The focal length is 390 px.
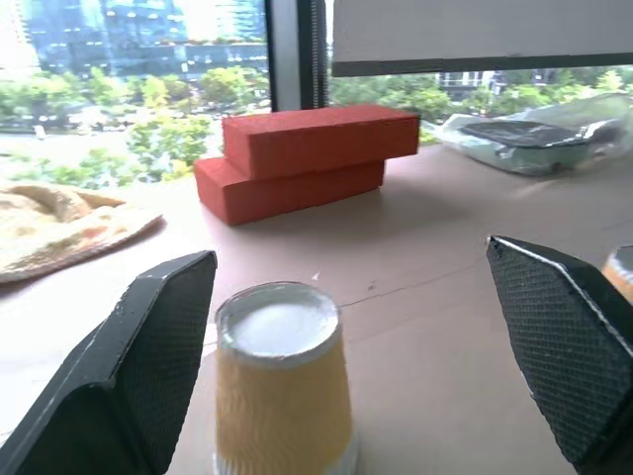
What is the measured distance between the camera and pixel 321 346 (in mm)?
148

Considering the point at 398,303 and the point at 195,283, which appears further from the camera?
the point at 398,303

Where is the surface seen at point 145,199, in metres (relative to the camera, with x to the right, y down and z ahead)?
(-0.205, -0.047, 0.471)

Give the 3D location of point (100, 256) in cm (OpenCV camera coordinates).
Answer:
(-20.1, 1.8, 36.4)

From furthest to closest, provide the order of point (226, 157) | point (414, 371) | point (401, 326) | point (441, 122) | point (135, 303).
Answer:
point (441, 122) > point (226, 157) > point (401, 326) > point (414, 371) > point (135, 303)

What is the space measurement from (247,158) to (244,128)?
0.038m

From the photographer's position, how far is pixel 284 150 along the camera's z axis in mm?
419

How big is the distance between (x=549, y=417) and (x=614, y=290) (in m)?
0.028

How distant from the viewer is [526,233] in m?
0.394

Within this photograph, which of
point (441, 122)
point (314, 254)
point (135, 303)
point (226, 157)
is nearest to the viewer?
point (135, 303)

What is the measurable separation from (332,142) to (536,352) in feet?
1.281

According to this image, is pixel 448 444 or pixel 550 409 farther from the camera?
pixel 448 444

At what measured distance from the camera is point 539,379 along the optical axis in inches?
3.07

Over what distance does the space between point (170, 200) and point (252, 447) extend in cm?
37.7

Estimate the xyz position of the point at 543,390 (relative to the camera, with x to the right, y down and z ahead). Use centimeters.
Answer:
(4.5, 3.0, 7.7)

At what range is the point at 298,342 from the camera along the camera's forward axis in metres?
0.149

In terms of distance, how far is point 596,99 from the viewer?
0.654 metres

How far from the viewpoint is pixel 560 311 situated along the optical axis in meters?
0.071

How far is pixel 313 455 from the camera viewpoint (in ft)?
0.505

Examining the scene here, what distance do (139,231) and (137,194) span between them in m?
0.107

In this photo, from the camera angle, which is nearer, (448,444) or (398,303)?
(448,444)

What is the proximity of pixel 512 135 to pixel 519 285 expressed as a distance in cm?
58.5

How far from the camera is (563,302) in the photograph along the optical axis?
0.071 meters
